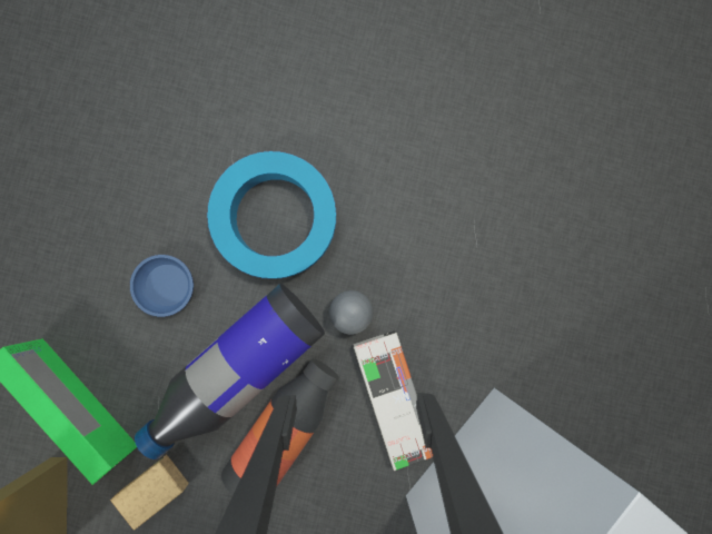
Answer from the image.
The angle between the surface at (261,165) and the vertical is 90 degrees.
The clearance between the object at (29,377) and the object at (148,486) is 0.8 inches.
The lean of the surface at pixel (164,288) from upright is 90 degrees.
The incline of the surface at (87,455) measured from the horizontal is 0 degrees.
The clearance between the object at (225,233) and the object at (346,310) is 1.4 inches.
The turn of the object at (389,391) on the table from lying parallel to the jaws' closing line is 73 degrees.
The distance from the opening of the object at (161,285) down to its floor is 0.4 inches.
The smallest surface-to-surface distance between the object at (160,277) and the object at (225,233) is 1.4 inches.
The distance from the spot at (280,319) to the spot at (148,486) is 7.9 inches.
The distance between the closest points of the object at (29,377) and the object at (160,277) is 3.6 inches.
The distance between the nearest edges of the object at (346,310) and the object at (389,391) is 0.5 inches.
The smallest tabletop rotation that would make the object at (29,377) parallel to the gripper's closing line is 50 degrees.
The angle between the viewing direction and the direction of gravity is 3 degrees.
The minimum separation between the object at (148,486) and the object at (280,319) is 0.6 inches.
